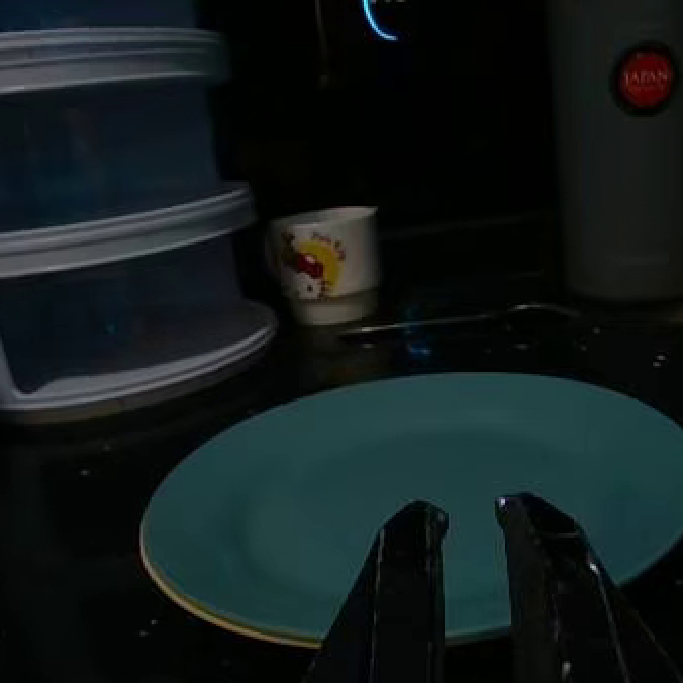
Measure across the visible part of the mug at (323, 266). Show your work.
Physical span ≈ 8.1 cm
Edges: (275, 270), (378, 262)
Apparent span = √((378 - 275)² + (270 - 262)²) = 103 px
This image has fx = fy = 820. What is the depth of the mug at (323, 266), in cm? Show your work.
Depth = focal length · physical span / apparent span = 820 · 8.1 / 103 = 64.5 cm
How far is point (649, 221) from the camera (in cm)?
58.9
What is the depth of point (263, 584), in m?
0.29
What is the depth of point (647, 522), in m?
0.29
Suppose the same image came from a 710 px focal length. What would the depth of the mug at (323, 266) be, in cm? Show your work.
Depth = focal length · physical span / apparent span = 710 · 8.1 / 103 = 55.8 cm
